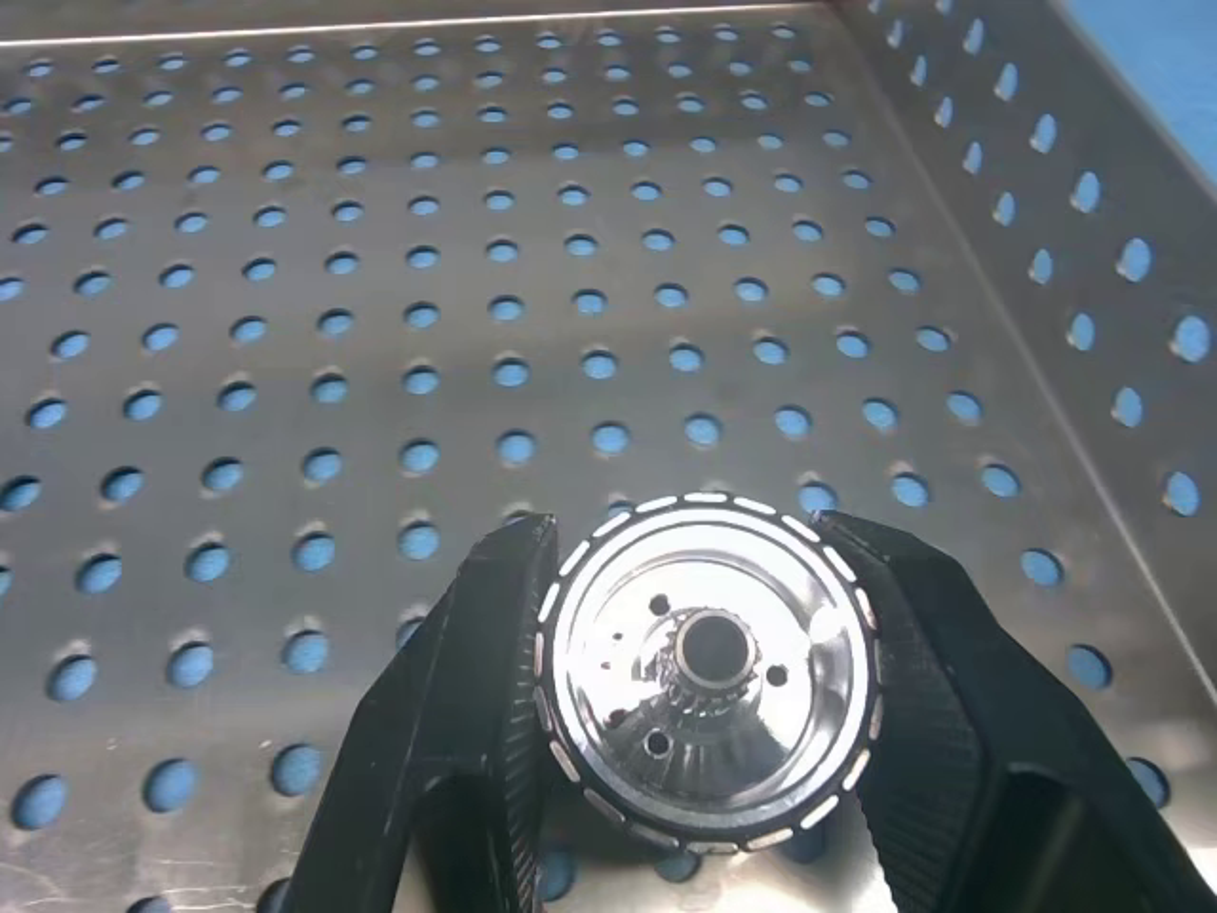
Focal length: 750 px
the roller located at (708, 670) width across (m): 0.037
